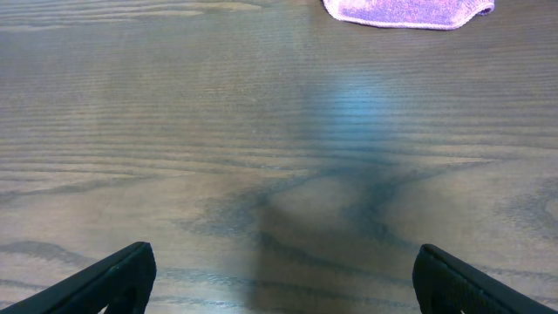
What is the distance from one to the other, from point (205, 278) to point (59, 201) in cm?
13.7

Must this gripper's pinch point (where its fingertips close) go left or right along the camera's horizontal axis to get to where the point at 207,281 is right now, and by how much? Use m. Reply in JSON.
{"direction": "left", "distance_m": 0.048}

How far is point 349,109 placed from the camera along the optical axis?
22.7 centimetres

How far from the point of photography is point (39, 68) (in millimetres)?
285

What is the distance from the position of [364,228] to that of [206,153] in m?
0.131

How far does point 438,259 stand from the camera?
81 mm

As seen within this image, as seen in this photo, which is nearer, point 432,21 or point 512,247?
point 512,247

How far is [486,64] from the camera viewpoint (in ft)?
0.758

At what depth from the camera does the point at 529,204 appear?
185 mm

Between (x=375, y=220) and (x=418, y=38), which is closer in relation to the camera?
(x=375, y=220)

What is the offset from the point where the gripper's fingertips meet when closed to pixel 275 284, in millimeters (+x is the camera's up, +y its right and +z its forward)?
(-48, -2, 86)

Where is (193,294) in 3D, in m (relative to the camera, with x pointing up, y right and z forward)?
(-0.089, -0.057, 0.184)

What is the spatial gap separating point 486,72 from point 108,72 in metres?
0.338

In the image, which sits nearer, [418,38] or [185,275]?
[185,275]

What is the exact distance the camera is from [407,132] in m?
0.214

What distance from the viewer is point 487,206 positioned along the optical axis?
0.187 m

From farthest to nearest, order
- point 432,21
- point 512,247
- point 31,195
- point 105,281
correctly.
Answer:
1. point 432,21
2. point 31,195
3. point 512,247
4. point 105,281

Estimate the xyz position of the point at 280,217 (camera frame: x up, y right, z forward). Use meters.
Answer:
(-0.042, -0.001, 0.198)

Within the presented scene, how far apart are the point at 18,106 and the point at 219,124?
20.3 centimetres

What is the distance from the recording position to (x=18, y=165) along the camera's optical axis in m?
0.240

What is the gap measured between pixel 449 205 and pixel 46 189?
30.6cm

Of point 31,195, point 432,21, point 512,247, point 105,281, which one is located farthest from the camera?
point 432,21

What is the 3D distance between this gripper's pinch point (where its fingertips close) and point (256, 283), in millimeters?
100

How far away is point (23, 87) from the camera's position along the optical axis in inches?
10.89

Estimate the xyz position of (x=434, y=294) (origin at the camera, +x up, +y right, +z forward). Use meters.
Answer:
(-0.040, 0.045, 0.083)

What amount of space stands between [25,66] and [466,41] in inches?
16.75

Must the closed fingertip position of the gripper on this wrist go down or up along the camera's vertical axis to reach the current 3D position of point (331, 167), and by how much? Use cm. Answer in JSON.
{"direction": "up", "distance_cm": 2.7}
